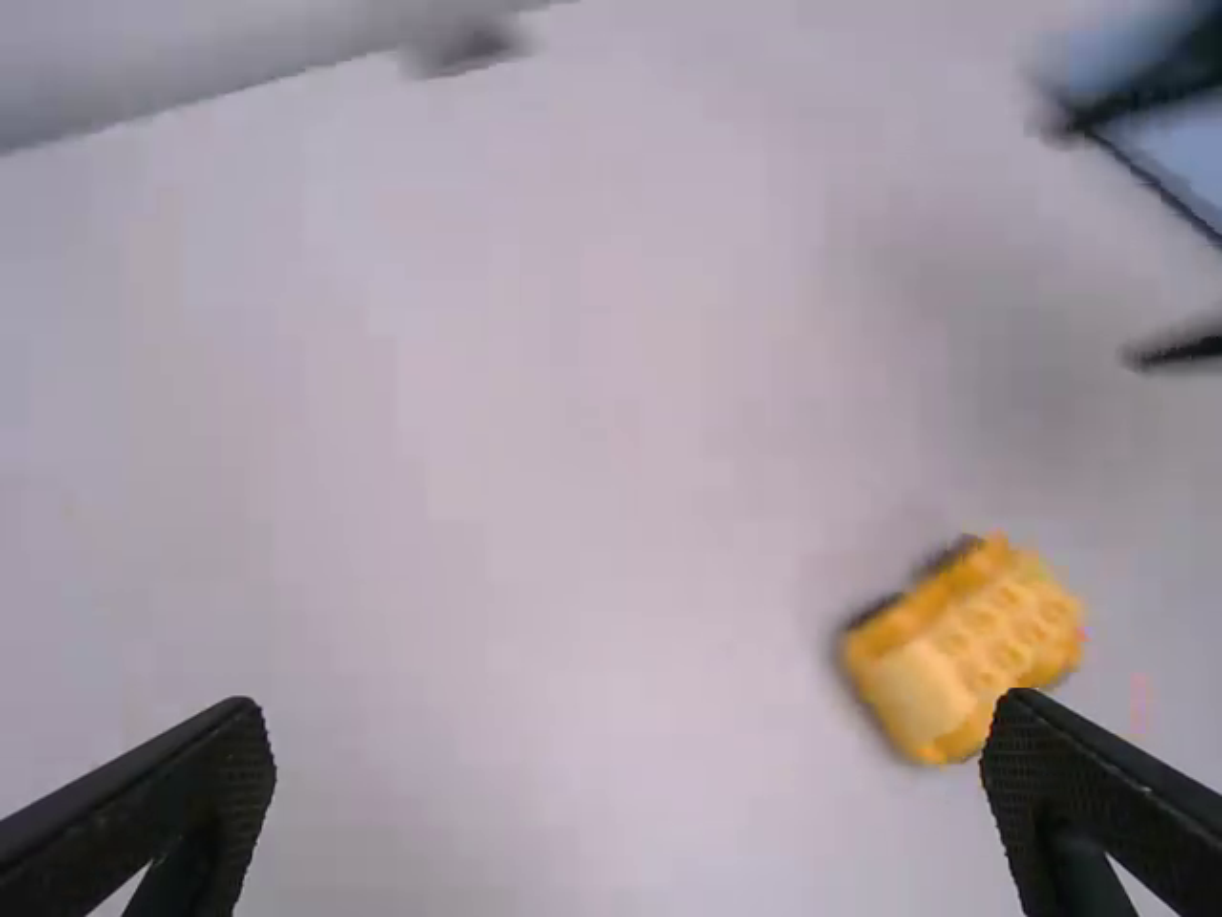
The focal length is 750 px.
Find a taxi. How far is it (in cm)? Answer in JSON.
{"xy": [969, 646], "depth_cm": 27.3}
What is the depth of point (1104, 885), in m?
0.080
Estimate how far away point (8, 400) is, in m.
0.268
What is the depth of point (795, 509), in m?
0.326
